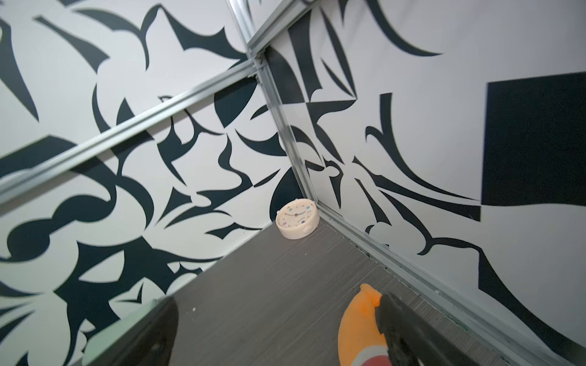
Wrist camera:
Which is the more faraway one, point x=401, y=286 or point x=338, y=251?
=> My answer is point x=338, y=251.
How far away does point x=506, y=158 sit from the point where this was shot (centimeters)?
=> It's roughly 19 cm from the lens.
What distance is point x=255, y=344 from the camera at (centimeters)?
=> Somewhere near 38 cm.
Tell me: point x=364, y=82 or point x=527, y=164, which is nearer the camera?
=> Point x=527, y=164 is nearer the lens.
